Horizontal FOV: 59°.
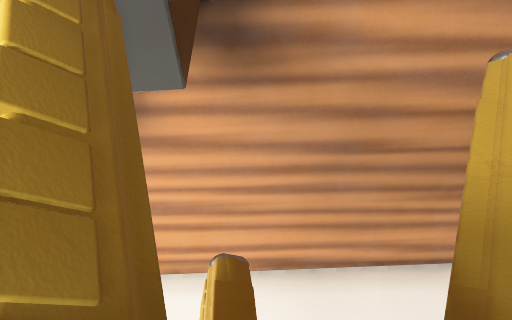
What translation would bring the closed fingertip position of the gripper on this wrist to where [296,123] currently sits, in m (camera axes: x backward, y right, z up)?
(-0.286, 0.033, 0.023)

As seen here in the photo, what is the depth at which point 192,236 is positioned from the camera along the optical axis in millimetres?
549

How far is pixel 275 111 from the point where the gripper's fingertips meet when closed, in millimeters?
278

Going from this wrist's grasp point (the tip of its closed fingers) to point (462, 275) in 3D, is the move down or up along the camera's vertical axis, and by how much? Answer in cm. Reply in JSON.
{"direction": "down", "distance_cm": 2.9}

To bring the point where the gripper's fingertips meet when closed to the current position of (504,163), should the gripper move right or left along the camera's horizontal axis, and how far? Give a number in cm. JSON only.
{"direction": "right", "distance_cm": 4.2}

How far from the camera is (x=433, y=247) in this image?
56.9 cm

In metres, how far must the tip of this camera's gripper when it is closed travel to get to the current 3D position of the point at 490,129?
0.060

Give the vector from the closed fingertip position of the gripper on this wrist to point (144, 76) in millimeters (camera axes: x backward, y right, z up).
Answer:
(-95, -62, 32)

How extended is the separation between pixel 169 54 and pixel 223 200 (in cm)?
29.6

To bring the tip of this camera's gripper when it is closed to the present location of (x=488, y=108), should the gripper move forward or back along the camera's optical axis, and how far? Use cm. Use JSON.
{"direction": "back", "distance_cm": 3.4}

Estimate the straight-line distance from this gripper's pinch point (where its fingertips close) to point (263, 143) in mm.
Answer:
304

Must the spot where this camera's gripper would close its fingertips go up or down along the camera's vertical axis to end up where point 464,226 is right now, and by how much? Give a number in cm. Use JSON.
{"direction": "down", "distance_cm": 2.3}

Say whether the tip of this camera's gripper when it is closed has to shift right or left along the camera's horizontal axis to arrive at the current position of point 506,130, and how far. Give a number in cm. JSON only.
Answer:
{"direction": "right", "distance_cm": 4.7}

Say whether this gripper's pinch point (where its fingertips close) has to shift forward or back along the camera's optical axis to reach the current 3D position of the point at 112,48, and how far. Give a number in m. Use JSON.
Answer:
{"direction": "back", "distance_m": 0.050}

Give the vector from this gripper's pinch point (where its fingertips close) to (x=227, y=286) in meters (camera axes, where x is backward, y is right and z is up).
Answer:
(-0.011, -0.014, -0.052)

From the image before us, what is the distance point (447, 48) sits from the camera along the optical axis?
0.365 meters

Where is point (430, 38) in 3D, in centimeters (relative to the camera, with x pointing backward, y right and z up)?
(-35.9, 14.0, 9.7)

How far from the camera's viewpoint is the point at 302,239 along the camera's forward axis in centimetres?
55.5

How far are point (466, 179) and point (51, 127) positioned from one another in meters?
0.074

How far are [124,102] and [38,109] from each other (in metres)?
0.019
